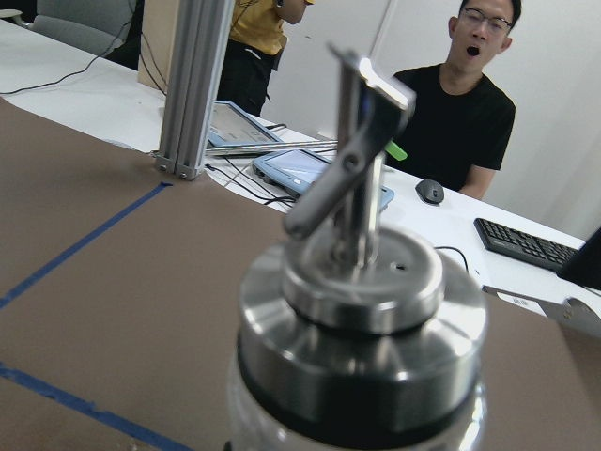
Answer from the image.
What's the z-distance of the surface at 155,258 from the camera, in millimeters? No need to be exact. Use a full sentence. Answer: The image puts the surface at 155,258 at a depth of 493 mm.
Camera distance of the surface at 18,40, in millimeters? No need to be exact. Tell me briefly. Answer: The camera depth at the surface at 18,40 is 1290 mm.
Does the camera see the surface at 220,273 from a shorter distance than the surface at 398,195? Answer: Yep.
